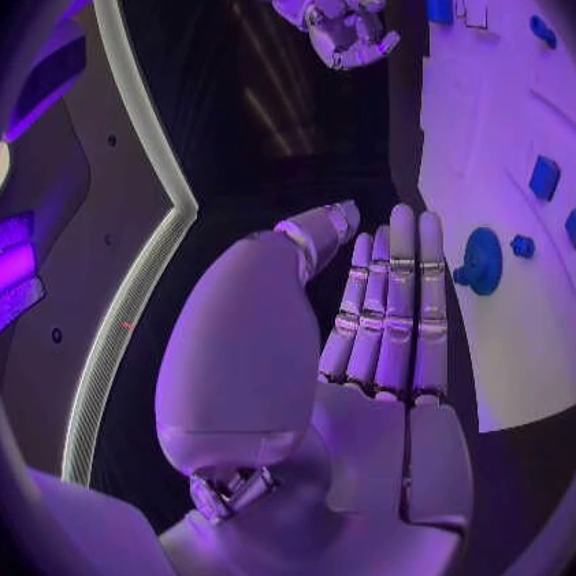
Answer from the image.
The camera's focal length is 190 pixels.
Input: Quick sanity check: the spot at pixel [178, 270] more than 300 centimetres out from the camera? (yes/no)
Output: no
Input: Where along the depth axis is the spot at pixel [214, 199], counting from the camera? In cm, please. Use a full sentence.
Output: The camera sees the spot at pixel [214, 199] at a depth of 151.9 centimetres.
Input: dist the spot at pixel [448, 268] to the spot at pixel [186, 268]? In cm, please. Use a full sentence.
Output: The spot at pixel [448, 268] and the spot at pixel [186, 268] are 141.1 centimetres apart.
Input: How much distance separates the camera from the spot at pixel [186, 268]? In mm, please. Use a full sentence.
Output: Along the camera's viewing axis, the spot at pixel [186, 268] is 1229 millimetres out.
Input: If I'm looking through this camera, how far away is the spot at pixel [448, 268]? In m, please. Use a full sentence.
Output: The spot at pixel [448, 268] is at a depth of 0.226 metres.
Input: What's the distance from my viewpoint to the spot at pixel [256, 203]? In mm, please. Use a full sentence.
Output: From the viewpoint of this photo, the spot at pixel [256, 203] is 1238 millimetres away.
